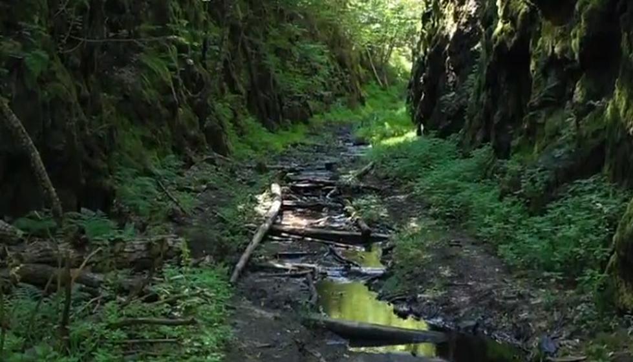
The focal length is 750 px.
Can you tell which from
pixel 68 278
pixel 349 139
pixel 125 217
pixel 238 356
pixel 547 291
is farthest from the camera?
pixel 349 139

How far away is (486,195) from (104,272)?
7.80 metres

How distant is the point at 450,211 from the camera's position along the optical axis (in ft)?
46.0

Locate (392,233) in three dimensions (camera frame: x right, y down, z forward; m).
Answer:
(1.36, 0.94, 13.35)

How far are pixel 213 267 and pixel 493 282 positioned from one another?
3788 millimetres

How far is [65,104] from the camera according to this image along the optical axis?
10664mm

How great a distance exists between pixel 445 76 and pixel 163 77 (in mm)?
10421

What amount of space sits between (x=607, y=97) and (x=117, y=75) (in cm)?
912

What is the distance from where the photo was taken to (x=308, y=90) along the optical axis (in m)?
35.7

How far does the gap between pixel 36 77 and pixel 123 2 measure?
529cm

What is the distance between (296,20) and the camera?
37.2 metres

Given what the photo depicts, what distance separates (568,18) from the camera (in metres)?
13.4

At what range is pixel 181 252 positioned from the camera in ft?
31.5

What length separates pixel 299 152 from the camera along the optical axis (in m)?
25.1

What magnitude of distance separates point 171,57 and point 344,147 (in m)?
10.8

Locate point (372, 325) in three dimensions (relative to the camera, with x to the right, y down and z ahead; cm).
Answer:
(65, 169, 877)

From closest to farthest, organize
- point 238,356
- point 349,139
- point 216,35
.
point 238,356 < point 216,35 < point 349,139

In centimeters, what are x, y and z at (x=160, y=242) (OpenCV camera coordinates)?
(-189, 75, 913)

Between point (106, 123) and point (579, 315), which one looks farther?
point (106, 123)

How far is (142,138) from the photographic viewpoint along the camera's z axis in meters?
15.5

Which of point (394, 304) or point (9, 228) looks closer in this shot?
point (9, 228)

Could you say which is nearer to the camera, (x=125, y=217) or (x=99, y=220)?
(x=99, y=220)

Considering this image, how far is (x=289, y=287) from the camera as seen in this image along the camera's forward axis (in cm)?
1046
